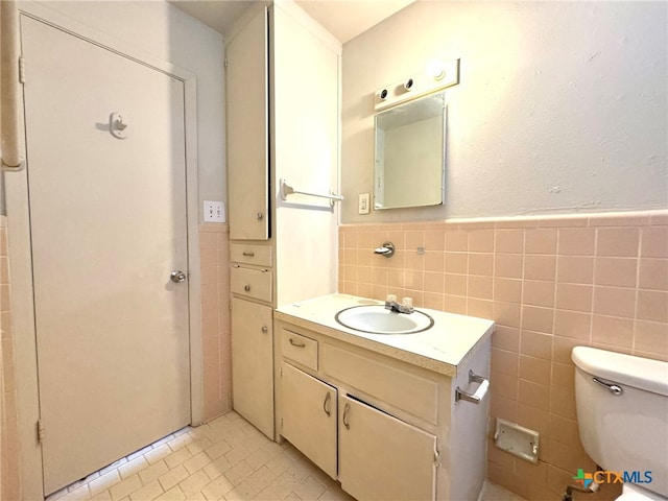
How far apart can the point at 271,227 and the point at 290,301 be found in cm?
40

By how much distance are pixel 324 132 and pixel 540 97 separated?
1.02m

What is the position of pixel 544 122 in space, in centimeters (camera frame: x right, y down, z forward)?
(82, -50, 105)

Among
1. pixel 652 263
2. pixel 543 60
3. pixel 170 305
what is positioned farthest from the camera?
pixel 170 305

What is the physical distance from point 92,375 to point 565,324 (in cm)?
202

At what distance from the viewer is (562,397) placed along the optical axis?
103cm

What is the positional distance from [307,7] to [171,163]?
1078 millimetres

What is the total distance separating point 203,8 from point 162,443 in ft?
7.63

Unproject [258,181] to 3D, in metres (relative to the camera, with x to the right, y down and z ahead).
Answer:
(-0.40, -0.37, 1.41)

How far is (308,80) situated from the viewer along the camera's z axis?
148 cm

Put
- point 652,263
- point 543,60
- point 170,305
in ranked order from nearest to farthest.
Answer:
point 652,263
point 543,60
point 170,305

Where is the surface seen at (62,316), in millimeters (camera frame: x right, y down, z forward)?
(-1161, 283, 1146)

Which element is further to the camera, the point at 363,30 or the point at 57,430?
the point at 363,30

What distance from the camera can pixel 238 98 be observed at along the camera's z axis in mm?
1521

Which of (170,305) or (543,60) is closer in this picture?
(543,60)

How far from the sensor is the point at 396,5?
1.38 m

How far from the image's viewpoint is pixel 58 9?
1087 mm

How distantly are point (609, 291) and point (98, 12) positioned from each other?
2.34m

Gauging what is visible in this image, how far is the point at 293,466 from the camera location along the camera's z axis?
1312 millimetres

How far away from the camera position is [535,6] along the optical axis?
1050mm

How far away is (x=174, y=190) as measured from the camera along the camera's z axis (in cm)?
145

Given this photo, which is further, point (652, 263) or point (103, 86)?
point (103, 86)

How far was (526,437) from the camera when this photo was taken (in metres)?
1.12
